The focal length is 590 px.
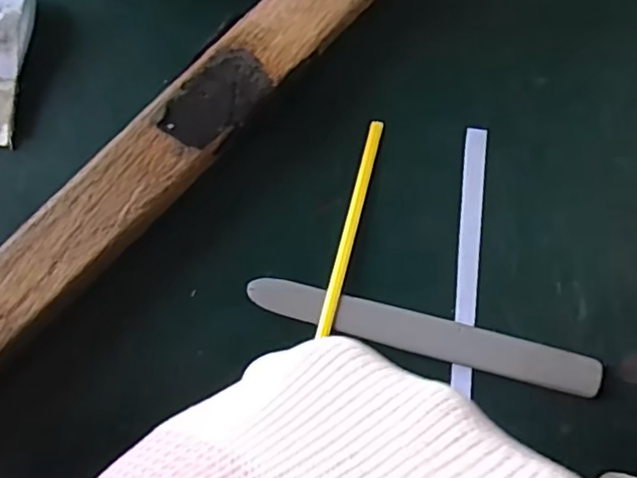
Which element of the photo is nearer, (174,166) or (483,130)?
(174,166)

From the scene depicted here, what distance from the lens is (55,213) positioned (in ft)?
0.629

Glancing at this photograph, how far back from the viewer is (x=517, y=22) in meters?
0.232

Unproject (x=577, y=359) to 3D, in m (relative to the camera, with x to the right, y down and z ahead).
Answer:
(0.095, 0.044, 0.225)

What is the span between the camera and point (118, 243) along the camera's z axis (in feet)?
0.646

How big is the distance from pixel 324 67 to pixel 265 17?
0.094 ft

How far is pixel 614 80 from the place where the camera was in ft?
0.774

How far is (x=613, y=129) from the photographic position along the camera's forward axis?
0.768 ft

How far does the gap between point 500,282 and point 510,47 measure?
0.301ft

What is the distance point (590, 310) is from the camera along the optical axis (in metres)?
0.230

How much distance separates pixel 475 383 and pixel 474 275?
1.56 inches

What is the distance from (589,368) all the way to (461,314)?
5.0 cm

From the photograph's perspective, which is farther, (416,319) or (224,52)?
(416,319)

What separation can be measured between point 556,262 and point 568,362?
37 millimetres

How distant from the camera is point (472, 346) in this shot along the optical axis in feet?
0.738

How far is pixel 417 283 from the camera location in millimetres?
225

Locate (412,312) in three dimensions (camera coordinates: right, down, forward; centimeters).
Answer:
(3.5, 2.7, 22.4)

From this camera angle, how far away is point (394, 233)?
0.225m

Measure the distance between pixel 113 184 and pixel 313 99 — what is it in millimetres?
79

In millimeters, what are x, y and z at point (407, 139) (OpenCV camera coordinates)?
(34, -38, 226)

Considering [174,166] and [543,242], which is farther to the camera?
[543,242]
